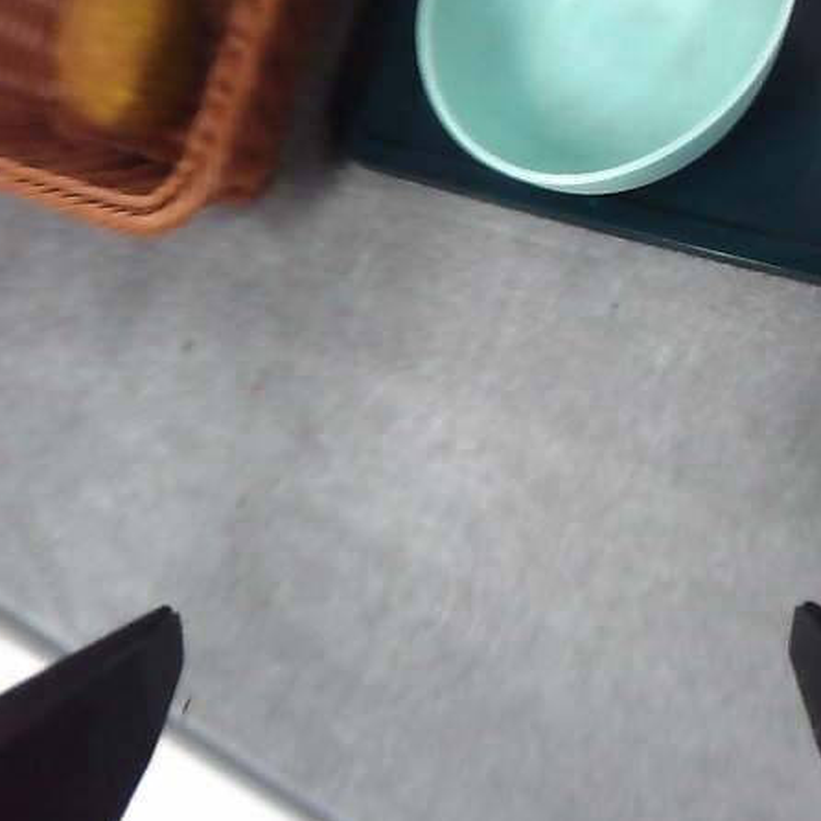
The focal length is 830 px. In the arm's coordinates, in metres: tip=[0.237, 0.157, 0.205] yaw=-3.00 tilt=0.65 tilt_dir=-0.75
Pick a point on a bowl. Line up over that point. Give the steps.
Bowl: pixel (578, 92)
Where the gripper would land: (710, 580)
Offset right in the image ≈ -0.041 m
Offset up in the image ≈ 0.177 m
Image right, in the arm's axes = (cos(yaw), sin(yaw)) = (cos(-3.00), sin(-3.00)) = (-0.990, -0.141)
Image up, in the arm's axes = (-sin(yaw), cos(yaw)) = (0.141, -0.990)
Move = offset right × image right + offset up × image up = -0.041 × (-0.990, -0.141) + 0.177 × (0.141, -0.990) = (0.066, -0.169) m
New position = tip + move = (0.237, 0.157) + (0.066, -0.169) = (0.303, -0.012) m
Length of the move = √(0.066² + (-0.169)²) = 0.181 m
Lined up before moving (within 0.02 m)? 0.181 ≥ 0.02, so no
